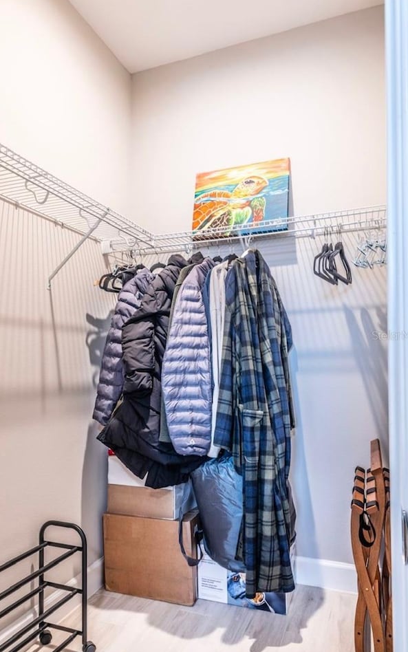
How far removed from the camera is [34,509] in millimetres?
1612

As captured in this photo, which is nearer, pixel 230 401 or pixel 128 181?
pixel 230 401

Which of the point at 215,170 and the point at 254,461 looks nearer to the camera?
the point at 254,461

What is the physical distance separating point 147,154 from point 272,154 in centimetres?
75

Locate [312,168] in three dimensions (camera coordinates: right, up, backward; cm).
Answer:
(55, 79, -209)

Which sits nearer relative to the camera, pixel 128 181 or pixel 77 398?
pixel 77 398

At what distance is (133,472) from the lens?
5.60ft

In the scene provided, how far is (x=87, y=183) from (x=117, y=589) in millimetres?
1953

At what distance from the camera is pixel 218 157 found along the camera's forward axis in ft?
7.43

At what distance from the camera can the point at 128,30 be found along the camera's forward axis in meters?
2.15

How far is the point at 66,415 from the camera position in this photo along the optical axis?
1.83 metres

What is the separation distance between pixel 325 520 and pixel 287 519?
47 cm

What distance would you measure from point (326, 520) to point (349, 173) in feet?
5.55

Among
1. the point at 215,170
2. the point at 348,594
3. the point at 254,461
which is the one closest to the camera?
the point at 254,461

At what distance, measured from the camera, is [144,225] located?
94.6 inches

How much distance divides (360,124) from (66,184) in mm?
1434

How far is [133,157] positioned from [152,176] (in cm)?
19

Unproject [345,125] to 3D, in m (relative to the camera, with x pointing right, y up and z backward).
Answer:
(0.70, 0.98, -2.04)

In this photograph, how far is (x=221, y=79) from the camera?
2.29 meters

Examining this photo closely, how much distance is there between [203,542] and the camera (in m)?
1.80

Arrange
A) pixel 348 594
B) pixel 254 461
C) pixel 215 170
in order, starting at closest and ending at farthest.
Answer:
1. pixel 254 461
2. pixel 348 594
3. pixel 215 170

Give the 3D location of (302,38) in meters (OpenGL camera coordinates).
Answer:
(0.51, 1.48, -2.15)

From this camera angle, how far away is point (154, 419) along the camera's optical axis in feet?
5.37
